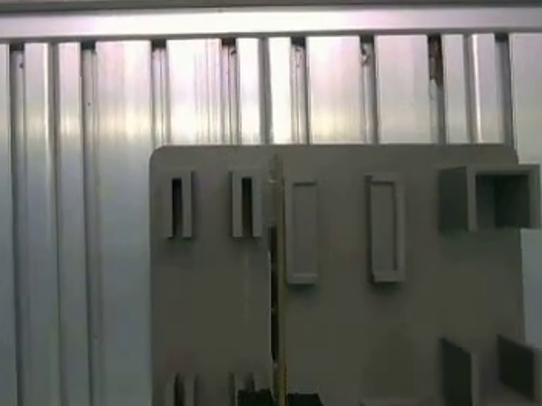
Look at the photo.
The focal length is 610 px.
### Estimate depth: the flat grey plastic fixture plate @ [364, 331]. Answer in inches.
13.4

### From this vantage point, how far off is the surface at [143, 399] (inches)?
13.3

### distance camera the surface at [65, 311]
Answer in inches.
13.2

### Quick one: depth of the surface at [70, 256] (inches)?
13.2

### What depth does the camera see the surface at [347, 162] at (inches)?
13.4

